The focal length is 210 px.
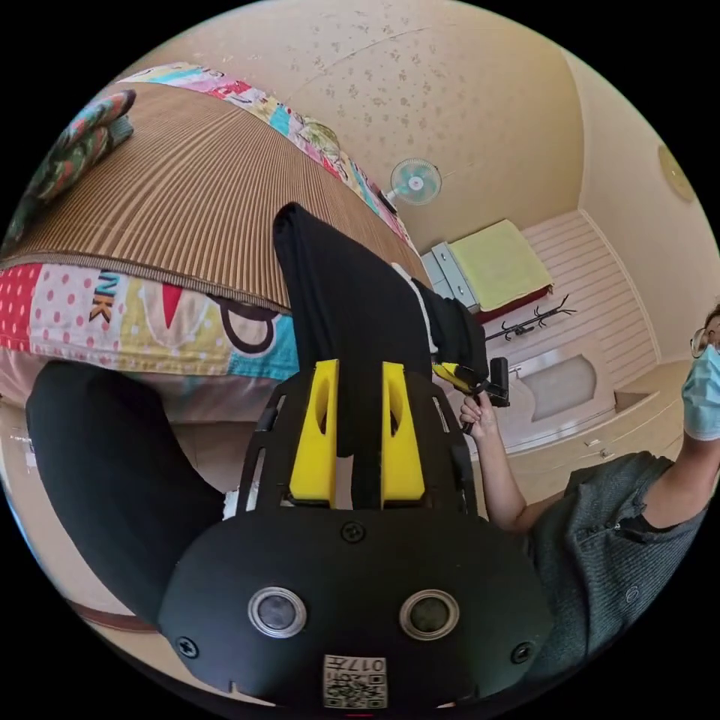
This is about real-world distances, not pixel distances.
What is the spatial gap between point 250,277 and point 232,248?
0.053 metres

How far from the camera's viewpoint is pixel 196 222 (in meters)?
0.186

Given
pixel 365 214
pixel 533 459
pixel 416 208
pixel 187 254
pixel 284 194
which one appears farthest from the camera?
pixel 416 208

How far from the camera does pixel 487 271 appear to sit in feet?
6.750

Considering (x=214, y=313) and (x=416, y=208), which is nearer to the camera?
(x=214, y=313)

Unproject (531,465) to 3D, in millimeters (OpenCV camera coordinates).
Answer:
(1195, 687, 1122)

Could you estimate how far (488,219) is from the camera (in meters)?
1.931

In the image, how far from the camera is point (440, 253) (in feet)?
7.375

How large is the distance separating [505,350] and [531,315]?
1.796ft

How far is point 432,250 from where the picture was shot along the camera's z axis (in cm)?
230.3

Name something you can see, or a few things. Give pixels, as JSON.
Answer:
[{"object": "cartoon-print sheet", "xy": [150, 315]}, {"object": "person", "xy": [600, 525]}, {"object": "black pants", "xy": [330, 285]}]

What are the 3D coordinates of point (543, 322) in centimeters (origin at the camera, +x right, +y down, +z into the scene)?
(209.7, -53.4, 189.2)

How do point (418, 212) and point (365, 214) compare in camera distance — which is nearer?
point (365, 214)

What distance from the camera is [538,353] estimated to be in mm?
2001

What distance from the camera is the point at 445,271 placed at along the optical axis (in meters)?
2.218

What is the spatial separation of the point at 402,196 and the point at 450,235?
116.5 cm

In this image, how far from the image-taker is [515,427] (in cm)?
215.9

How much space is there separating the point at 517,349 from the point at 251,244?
2777mm
